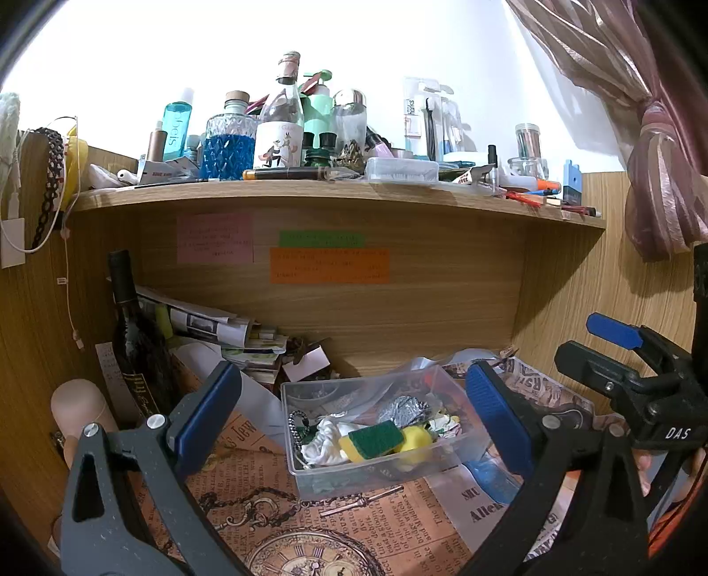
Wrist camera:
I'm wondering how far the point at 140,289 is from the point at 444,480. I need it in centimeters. 48.1 cm.
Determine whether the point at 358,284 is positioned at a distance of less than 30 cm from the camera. No.
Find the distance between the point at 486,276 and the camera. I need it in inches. 20.2 in.
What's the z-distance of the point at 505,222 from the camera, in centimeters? 48.8 cm.
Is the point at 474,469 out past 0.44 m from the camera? No.
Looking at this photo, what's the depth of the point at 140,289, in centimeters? 29.8 cm.
